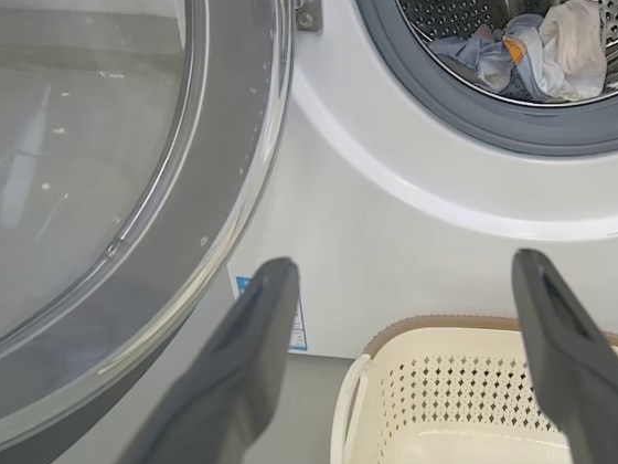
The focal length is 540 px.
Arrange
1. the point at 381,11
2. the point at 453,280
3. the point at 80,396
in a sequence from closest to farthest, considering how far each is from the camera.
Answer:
the point at 80,396 < the point at 381,11 < the point at 453,280

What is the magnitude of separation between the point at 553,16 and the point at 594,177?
157 mm

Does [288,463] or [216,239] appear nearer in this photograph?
[216,239]

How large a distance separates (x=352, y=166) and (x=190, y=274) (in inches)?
8.23

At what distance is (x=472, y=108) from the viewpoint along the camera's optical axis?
39.0 cm

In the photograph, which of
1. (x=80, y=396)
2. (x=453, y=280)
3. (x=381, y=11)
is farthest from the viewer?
(x=453, y=280)

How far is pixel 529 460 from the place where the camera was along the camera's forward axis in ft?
1.641

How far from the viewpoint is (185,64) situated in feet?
0.906

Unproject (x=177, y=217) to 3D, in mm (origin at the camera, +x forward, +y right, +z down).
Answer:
(272, -61, -8)

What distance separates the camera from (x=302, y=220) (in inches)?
18.56

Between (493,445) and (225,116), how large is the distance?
1.385 ft

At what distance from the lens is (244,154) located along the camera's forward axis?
254 mm

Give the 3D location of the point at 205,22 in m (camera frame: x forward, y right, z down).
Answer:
(0.267, -0.051, -0.102)

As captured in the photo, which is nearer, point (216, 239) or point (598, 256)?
point (216, 239)

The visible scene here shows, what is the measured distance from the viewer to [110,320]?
9.36 inches

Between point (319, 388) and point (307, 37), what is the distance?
1.196 feet

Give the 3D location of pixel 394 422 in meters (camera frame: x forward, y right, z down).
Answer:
(0.522, 0.081, 0.179)

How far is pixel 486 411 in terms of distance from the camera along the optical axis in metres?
0.525

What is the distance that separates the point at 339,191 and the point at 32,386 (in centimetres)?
27.0

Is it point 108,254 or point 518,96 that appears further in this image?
point 518,96

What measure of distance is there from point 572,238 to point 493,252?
0.220 feet

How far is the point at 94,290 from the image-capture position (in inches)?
10.06

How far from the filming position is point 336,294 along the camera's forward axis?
1.718 feet
